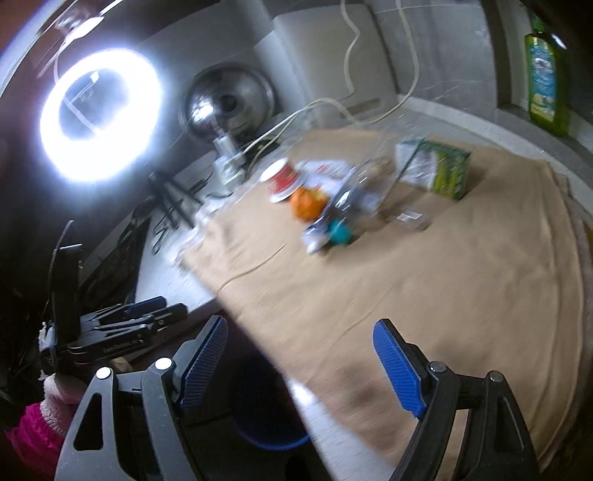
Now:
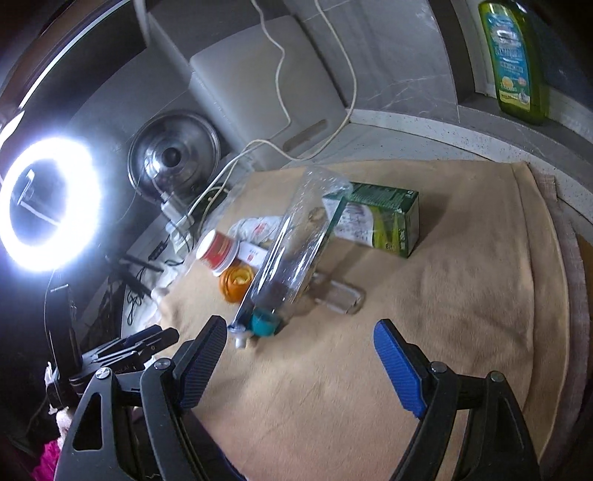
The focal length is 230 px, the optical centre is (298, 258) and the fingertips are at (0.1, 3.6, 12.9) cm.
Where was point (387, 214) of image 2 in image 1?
[448, 161]
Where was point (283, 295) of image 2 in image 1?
[360, 211]
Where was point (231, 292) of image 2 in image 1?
[305, 206]
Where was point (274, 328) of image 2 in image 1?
[348, 238]
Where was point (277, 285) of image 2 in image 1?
[355, 202]
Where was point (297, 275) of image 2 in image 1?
[372, 199]
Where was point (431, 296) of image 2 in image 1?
[480, 226]
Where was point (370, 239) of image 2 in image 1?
[430, 182]
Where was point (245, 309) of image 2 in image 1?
[328, 214]
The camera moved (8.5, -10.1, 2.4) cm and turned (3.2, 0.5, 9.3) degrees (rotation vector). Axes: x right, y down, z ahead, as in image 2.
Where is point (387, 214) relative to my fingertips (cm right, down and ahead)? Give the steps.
In image 1: (448, 161)
Lens distortion: too large to triangulate
Depth by eye ≈ 21.5 cm
Right of the camera ≈ 8.9 cm
Down from the camera ≈ -4.4 cm
From the fingertips = (right, down, depth) - fingertips = (8.9, -4.4, 21.5) - (0.1, 3.6, 12.9) = (8.8, -8.0, 8.6) cm
Would closing now pinch that exact spot? no
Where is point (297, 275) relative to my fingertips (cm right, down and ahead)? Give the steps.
In image 1: (372, 199)
Lens distortion: too large to triangulate
Depth by eye ≈ 23.3 cm
Right of the camera = (x - centre x) * depth / focal length = (297 - 298) * 23.3 / 230 = -0.1 cm
Down from the camera = (y - centre y) * depth / focal length = (275 - 258) * 23.3 / 230 = 1.7 cm
From the fingertips = (right, down, depth) - fingertips = (-0.1, 1.7, 23.3) - (0.1, 3.6, 12.9) = (-0.2, -1.9, 10.4) cm
Would closing now pinch that exact spot? no
